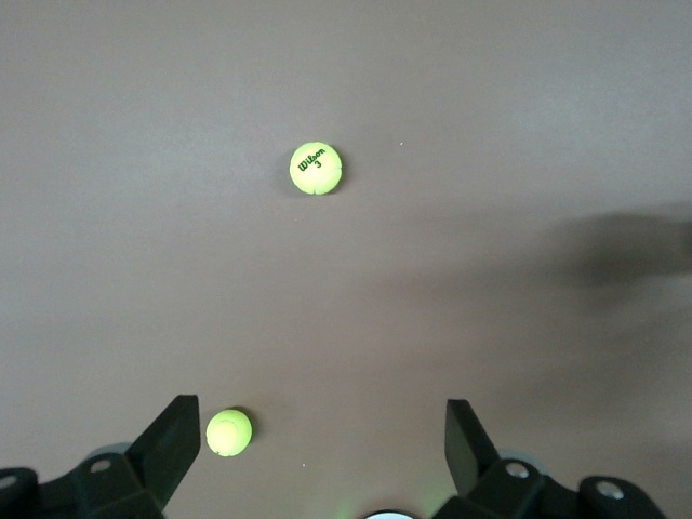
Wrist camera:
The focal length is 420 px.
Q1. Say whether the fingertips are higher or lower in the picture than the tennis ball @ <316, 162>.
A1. lower

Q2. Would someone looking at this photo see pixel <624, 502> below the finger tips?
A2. yes

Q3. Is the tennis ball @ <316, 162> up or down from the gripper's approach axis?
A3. up

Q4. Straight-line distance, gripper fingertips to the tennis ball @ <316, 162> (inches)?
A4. 16.4 in

